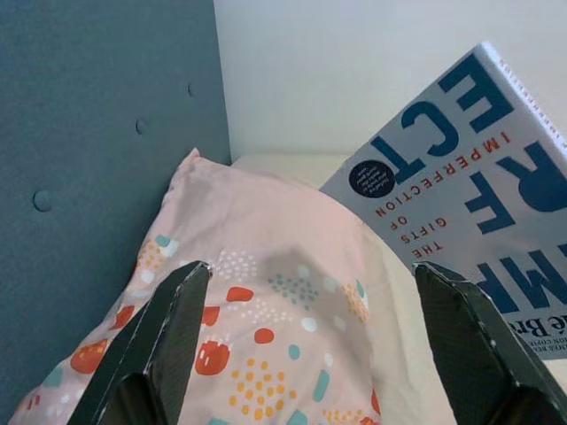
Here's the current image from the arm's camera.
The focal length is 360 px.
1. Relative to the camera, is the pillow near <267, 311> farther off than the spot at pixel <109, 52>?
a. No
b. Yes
a
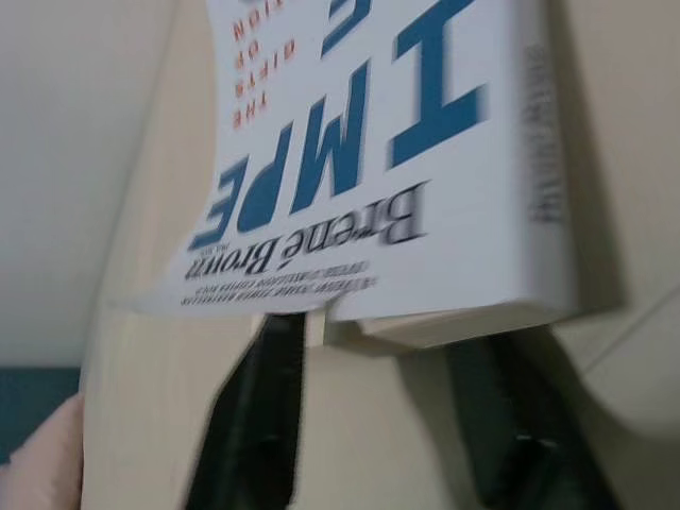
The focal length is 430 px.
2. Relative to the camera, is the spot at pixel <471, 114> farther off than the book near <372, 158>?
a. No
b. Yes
a
